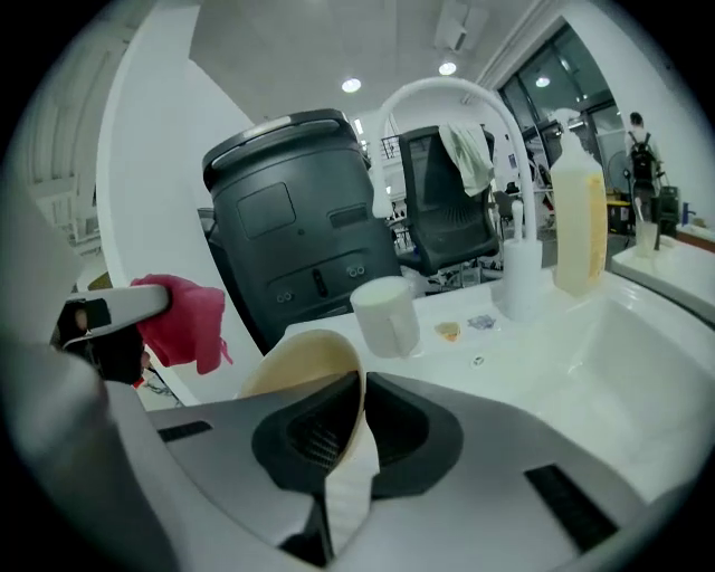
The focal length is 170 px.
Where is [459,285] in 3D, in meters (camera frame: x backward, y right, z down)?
(-1.414, 0.907, -0.022)

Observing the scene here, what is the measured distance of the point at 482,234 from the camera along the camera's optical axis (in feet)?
2.44

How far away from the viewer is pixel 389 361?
0.23 meters

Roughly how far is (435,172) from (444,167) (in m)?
0.05

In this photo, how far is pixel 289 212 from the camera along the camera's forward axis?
0.43m

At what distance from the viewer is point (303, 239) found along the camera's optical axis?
0.46 m

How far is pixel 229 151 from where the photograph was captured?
1.074 ft

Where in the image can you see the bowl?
(303, 364)

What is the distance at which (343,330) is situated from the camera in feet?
1.02

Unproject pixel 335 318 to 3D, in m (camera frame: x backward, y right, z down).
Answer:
(-0.343, -0.051, 0.064)

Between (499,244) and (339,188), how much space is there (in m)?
0.86

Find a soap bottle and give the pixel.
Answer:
(580,223)

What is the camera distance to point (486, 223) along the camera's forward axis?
74.3 centimetres

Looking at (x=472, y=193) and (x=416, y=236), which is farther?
(x=416, y=236)

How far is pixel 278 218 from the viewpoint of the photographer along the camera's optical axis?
16.92 inches

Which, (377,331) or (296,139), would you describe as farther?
(296,139)

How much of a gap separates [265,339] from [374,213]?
0.54 m

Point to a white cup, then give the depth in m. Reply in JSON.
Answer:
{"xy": [385, 315], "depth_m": 0.197}

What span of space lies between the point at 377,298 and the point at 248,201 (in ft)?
1.56

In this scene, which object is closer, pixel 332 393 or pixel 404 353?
pixel 332 393
